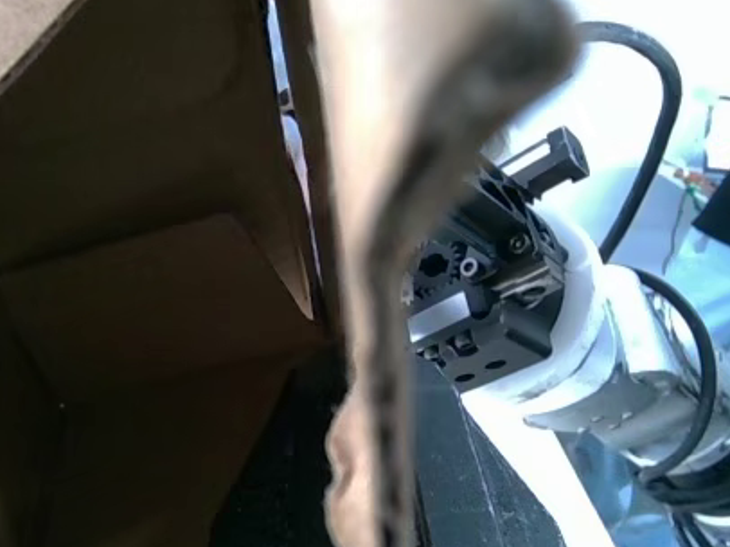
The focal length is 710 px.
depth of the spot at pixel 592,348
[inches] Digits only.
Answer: 9.0
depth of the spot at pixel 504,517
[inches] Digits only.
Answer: 2.7
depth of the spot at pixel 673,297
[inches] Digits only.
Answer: 11.0
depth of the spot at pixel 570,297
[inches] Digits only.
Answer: 8.4
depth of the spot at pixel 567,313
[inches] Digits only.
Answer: 8.4
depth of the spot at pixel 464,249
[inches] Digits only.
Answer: 7.3
